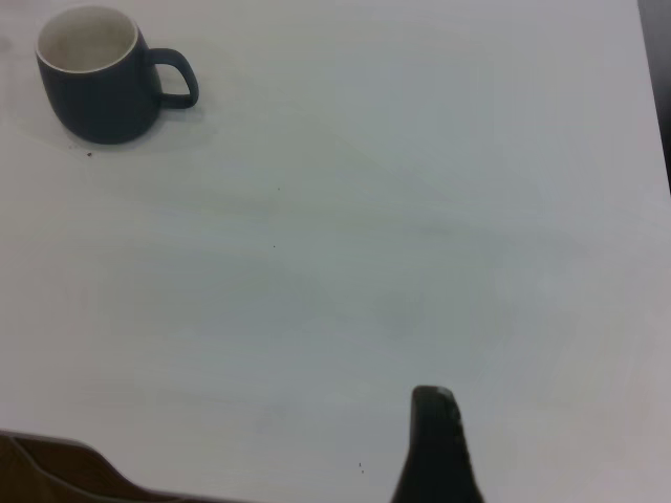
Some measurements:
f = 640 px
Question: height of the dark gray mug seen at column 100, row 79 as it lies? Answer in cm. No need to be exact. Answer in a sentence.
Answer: As it sits, the dark gray mug seen at column 100, row 79 is 10 cm tall.

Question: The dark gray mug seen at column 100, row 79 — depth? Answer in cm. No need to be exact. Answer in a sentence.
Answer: From the viewpoint of this photo, the dark gray mug seen at column 100, row 79 is 50 cm away.

